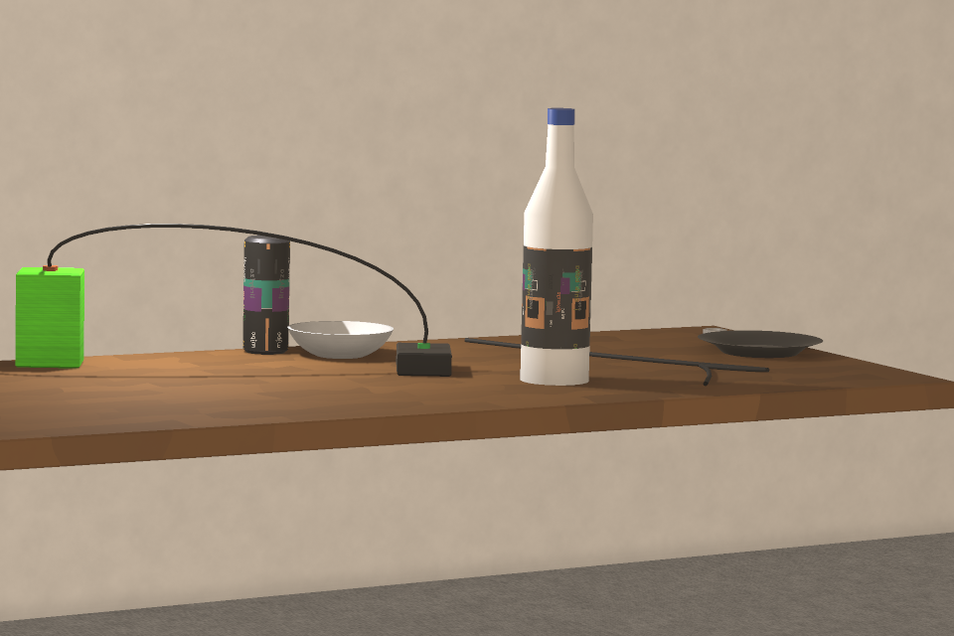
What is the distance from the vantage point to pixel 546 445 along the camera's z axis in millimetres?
6617

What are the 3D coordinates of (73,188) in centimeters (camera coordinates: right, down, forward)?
(-73.4, -23.6, 604.9)

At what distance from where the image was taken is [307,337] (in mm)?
3796

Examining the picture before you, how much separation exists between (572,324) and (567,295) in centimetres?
3.3

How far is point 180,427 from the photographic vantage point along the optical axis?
130.25 inches

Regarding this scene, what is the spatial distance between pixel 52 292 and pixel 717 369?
2.492 ft

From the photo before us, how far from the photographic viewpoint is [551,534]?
261.73 inches

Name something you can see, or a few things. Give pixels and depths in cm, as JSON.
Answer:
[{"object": "plate", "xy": [759, 343], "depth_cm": 399.3}, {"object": "bottle", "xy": [556, 266], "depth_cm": 363.4}]

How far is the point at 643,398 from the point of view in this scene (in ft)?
11.701

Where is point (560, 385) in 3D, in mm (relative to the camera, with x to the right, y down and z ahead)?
(92, 74, 3651)

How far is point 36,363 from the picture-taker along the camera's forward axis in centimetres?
369.4

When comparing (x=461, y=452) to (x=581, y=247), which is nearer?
(x=581, y=247)

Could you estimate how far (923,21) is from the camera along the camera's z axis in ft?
22.798

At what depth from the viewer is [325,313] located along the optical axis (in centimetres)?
633.6

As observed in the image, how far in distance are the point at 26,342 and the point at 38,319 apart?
1.14 inches

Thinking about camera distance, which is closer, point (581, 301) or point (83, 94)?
point (581, 301)

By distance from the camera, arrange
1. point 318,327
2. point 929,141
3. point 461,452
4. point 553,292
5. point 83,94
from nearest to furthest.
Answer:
point 553,292, point 318,327, point 83,94, point 461,452, point 929,141

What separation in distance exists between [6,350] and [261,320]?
227.5 cm
